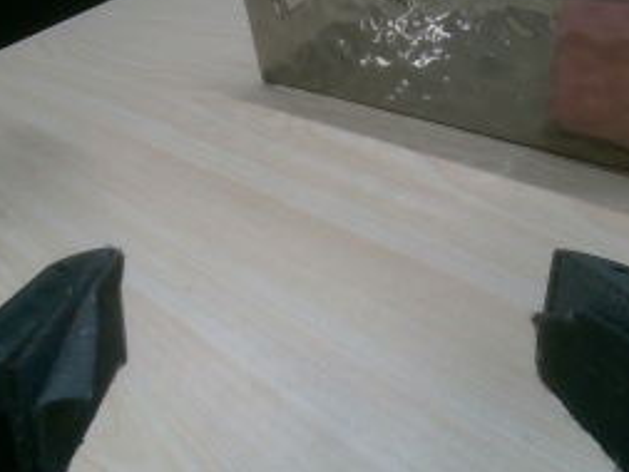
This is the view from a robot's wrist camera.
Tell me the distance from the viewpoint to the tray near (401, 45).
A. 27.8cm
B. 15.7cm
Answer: A
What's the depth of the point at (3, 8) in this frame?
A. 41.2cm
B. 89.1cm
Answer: B
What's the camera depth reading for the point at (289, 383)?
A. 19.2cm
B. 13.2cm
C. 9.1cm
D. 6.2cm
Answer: A
